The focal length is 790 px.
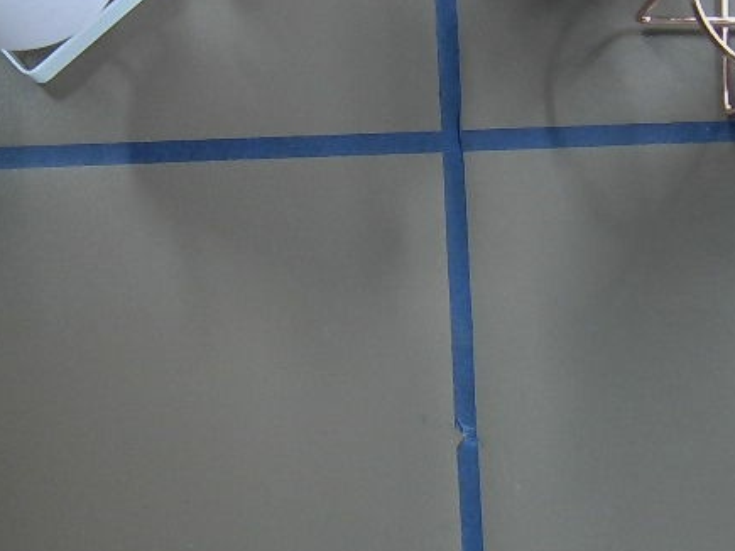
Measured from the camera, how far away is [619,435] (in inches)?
14.18

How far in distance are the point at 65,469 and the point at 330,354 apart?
130 millimetres

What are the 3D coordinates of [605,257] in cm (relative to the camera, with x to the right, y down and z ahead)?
(11.1, -0.8, 36.4)

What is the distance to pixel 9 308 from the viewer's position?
35.9cm

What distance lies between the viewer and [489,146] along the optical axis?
365 mm

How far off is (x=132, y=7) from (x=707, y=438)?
330mm

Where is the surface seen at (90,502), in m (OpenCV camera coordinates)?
(-0.125, 0.103, 0.356)

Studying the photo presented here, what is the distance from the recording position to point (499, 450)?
35.9 centimetres

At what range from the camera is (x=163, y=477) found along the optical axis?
357 millimetres

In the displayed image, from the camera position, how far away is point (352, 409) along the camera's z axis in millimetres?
359

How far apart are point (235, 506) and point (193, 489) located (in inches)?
0.81

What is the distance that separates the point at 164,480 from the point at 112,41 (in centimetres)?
20.0

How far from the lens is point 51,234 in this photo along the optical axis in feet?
1.184

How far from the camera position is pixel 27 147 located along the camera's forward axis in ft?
1.189

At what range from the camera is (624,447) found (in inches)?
14.18

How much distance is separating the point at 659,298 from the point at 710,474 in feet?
0.283

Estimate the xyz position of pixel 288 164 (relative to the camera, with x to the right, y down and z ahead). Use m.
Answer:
(-0.036, -0.050, 0.364)

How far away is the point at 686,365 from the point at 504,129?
140mm
